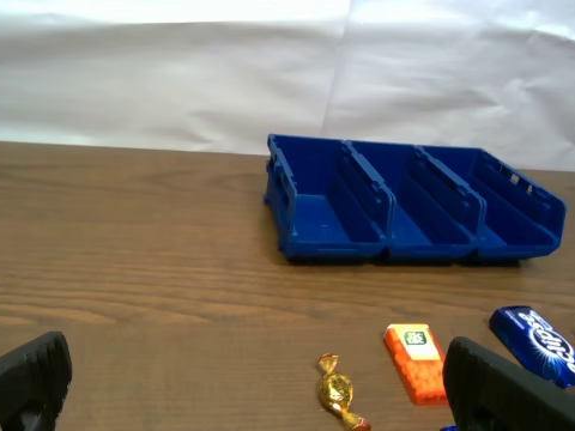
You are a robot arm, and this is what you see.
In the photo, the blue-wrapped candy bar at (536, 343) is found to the right of the gripper.
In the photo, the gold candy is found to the right of the gripper.
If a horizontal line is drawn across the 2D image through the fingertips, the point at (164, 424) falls below it.
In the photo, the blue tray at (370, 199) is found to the right of the gripper.
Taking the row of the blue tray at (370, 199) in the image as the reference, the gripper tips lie below it.
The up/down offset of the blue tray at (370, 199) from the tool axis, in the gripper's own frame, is 0.088 meters down.
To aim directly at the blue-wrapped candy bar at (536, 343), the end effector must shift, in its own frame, down.
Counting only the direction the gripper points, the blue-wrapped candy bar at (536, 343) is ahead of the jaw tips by 0.173 meters.
